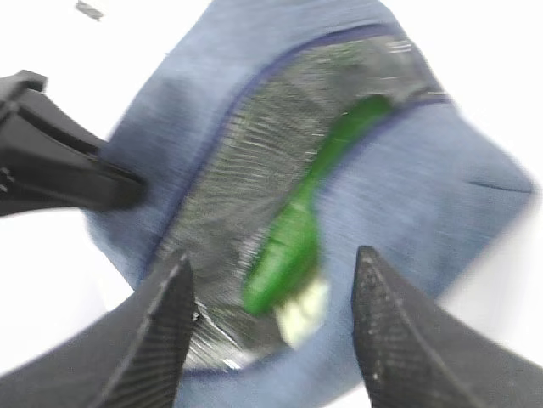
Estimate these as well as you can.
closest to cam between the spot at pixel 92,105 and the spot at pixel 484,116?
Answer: spot at pixel 484,116
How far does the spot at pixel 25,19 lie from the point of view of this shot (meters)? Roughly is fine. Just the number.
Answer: 0.61
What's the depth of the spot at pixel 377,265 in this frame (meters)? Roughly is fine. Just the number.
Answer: 0.10
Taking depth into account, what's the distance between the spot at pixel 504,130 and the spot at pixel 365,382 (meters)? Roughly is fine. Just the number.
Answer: 0.26
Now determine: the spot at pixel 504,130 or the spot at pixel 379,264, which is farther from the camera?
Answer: spot at pixel 504,130
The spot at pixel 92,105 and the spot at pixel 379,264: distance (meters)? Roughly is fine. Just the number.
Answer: 0.73
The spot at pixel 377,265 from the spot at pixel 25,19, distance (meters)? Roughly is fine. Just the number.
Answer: 0.70
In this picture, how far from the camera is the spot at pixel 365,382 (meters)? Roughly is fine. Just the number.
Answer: 0.11
